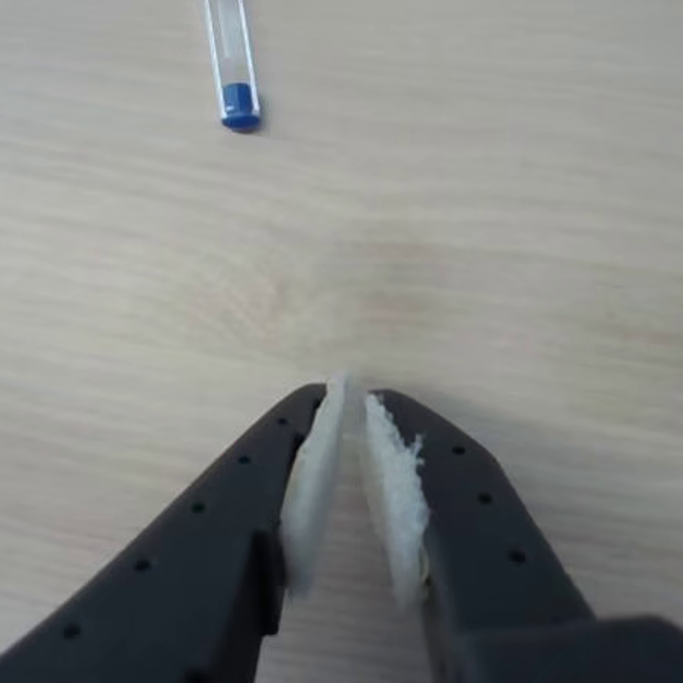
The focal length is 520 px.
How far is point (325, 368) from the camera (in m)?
0.130
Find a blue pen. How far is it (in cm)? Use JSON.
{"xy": [229, 47], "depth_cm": 14.2}
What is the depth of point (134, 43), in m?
0.143
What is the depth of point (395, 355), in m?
0.129
